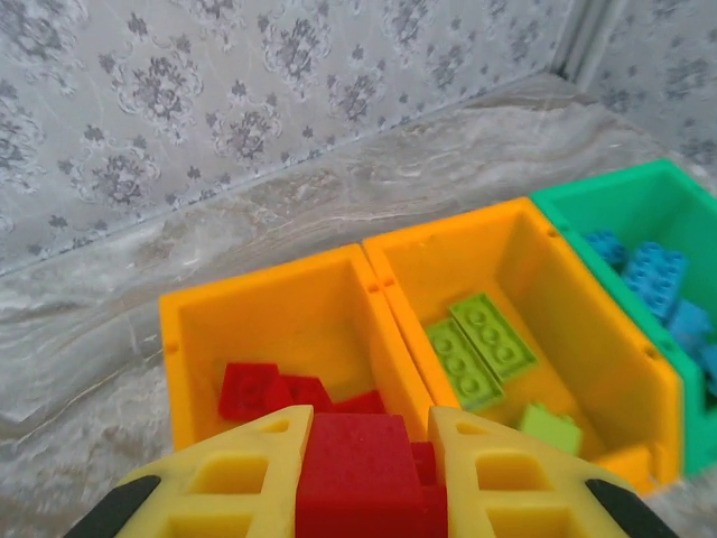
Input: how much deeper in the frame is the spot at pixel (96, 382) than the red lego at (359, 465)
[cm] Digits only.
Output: 22.7
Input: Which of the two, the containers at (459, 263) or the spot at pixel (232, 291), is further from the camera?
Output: containers at (459, 263)
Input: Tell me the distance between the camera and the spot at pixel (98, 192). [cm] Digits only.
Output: 35.9
